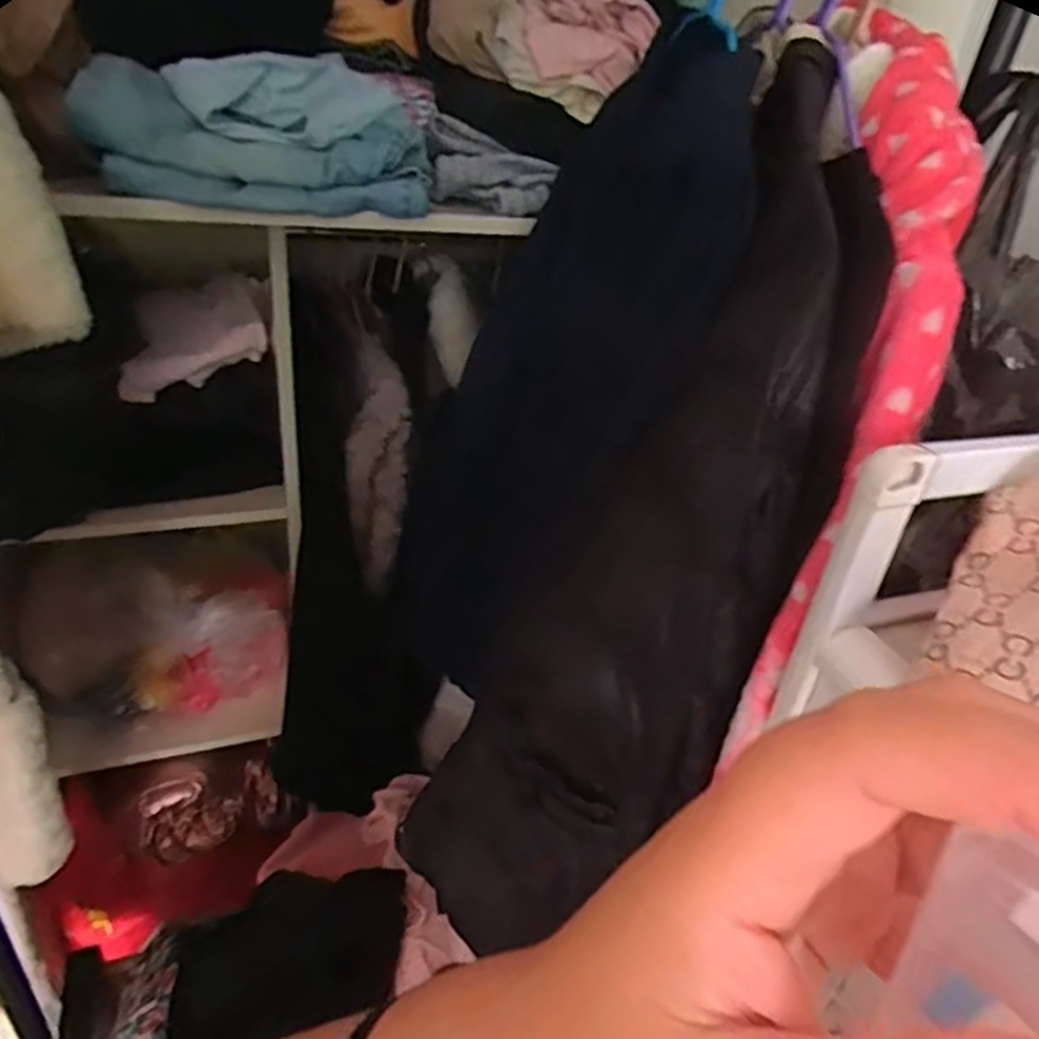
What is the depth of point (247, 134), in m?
0.633
